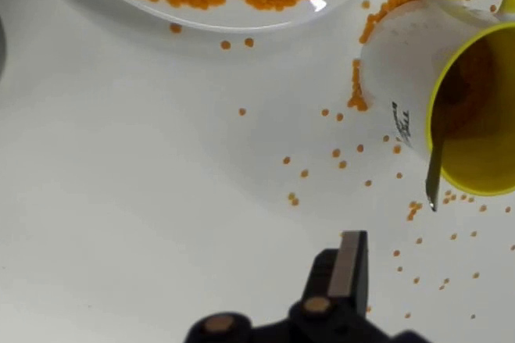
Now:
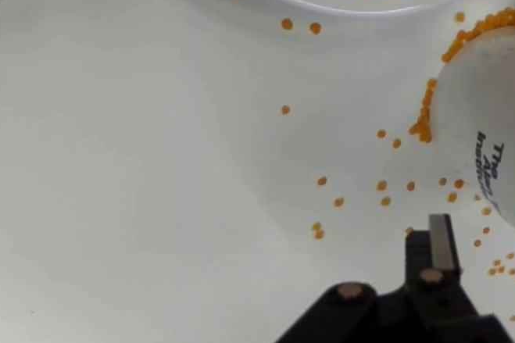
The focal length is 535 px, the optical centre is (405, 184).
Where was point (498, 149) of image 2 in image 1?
[405, 114]
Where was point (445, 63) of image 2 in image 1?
[363, 44]
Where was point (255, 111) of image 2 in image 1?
[218, 118]
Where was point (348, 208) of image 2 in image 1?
[313, 176]
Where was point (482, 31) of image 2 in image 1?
[388, 11]
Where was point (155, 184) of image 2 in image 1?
[156, 192]
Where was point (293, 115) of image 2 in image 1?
[250, 114]
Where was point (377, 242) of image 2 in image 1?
[344, 198]
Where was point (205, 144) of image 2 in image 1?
[186, 153]
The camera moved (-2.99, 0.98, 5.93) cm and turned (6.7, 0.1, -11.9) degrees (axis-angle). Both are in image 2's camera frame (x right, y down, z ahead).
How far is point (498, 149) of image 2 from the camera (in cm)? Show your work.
Same point in image 1: (405, 114)
Lens distortion: small
Without the rotation = (405, 114) rotated by (-6.7, -0.1, 11.9) degrees = (412, 178)
Disparity in x = 412 - 498 = -86 px
Pixels from centre = 412 - 405 = 7 px
Depth = (focal length * move right - pixels from centre * move ahead) / disparity = (535 * (-2.99) - 7 * 5.93) / (-86) = (-1599.65 - 41.51) / (-86) = -1641.16 / (-86) = 19.1 cm
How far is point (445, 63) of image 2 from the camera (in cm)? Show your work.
Same point in image 1: (363, 44)
Lens distortion: small
Without the rotation = (363, 44) rotated by (-6.7, -0.1, 11.9) degrees = (386, 103)
Disparity in x = 386 - 445 = -59 px
Pixels from centre = 386 - 405 = -19 px
Depth = (focal length * move right - pixels from centre * move ahead) / disparity = (535 * (-2.99) - (-19) * 5.93) / (-59) = (-1599.65 - (-112.67)) / (-59) = -1486.98 / (-59) = 25.2 cm
